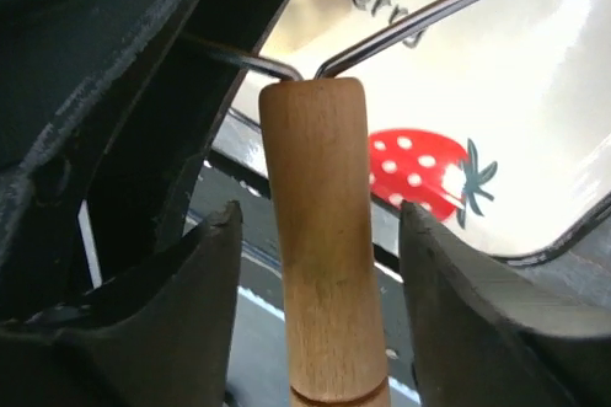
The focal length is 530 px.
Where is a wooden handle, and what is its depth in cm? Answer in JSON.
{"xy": [311, 111], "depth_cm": 13.1}
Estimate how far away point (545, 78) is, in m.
0.25
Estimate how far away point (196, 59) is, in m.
0.15
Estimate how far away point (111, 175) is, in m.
0.15
